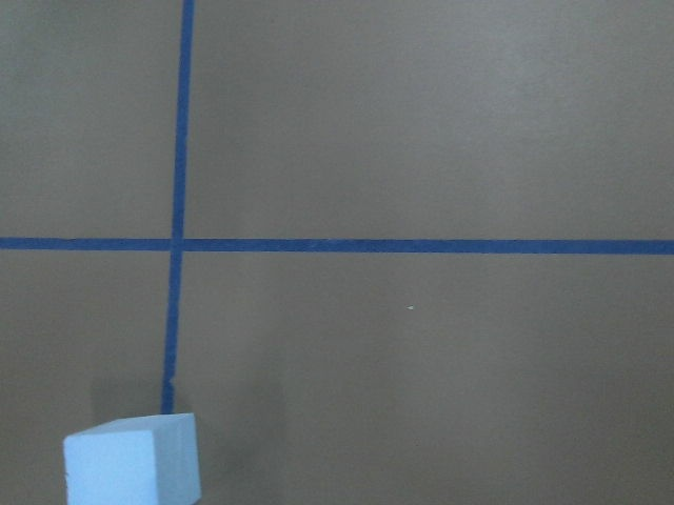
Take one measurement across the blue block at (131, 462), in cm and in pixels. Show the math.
Real span: about 8.1 cm
Opposite edges: (65, 468), (197, 458)
Span in pixels = sqrt((197 - 65)^2 + (468 - 458)^2) = 132 px
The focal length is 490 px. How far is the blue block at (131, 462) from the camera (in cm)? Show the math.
Distance from the camera = focal length * real span / span in pixels = 490 * 8.1 / 132 = 30.1 cm
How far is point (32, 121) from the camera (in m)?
0.40
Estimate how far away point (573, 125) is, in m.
0.34
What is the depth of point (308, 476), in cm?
33.6
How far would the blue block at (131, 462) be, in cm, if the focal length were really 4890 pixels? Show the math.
Distance from the camera = focal length * real span / span in pixels = 4890 * 8.1 / 132 = 300.1 cm
